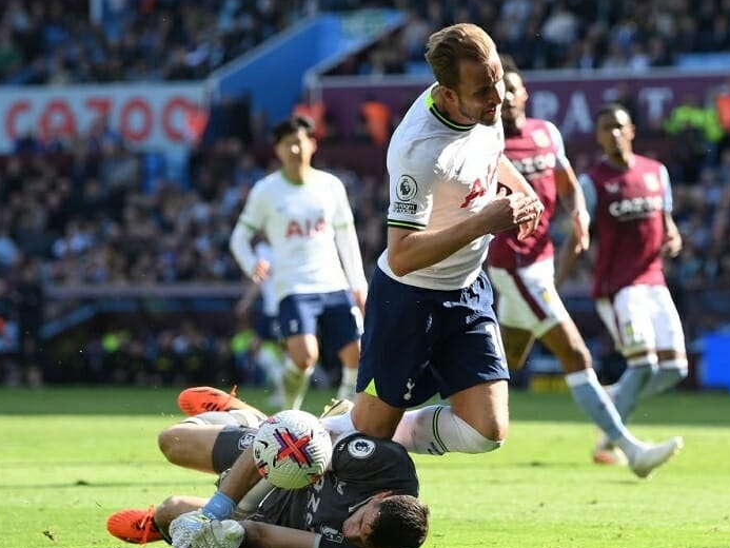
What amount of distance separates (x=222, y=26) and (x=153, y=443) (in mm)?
35560

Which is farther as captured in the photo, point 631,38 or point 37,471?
point 631,38

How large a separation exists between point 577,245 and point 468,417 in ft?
18.5

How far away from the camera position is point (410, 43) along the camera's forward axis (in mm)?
51103

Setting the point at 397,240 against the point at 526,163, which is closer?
the point at 397,240

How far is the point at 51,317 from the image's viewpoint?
46664 mm

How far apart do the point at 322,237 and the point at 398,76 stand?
26.3 metres

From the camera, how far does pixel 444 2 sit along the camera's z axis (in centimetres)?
5302

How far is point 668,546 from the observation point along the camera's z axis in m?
13.4

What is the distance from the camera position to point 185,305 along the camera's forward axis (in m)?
45.7

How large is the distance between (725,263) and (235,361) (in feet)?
25.4

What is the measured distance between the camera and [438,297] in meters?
13.1

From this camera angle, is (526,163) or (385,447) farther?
(526,163)

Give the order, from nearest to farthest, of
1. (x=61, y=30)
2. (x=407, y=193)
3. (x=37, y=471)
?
(x=407, y=193), (x=37, y=471), (x=61, y=30)

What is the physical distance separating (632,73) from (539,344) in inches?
260

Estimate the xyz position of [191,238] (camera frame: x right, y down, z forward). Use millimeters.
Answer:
(-2997, -609, 48888)

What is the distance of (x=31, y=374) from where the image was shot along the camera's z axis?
150 feet

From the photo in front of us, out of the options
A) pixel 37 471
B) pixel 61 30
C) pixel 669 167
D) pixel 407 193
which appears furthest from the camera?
pixel 61 30

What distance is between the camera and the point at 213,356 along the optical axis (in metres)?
44.4

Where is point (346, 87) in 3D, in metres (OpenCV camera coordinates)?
(-0.33, -3.26, 49.74)

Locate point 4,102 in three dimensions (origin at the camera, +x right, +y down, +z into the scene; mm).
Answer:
(-7309, -3473, 57544)

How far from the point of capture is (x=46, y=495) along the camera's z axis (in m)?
17.1

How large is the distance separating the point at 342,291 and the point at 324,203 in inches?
32.2
